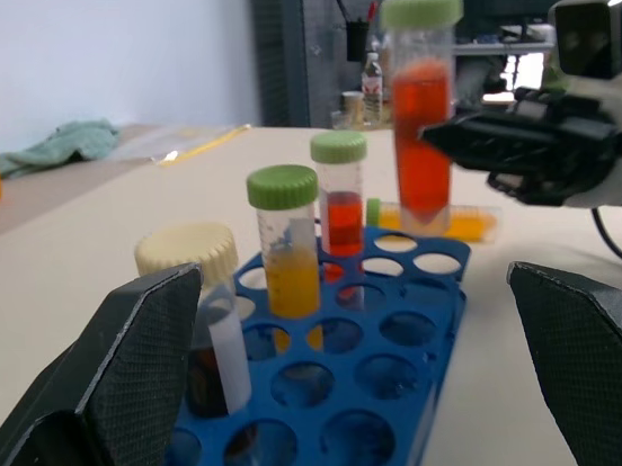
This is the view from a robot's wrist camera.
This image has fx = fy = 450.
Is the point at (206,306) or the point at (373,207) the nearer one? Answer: point at (206,306)
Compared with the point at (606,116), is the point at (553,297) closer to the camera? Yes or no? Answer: yes
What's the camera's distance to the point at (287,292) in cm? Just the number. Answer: 22.4
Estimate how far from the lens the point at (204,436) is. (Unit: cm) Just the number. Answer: 16.5
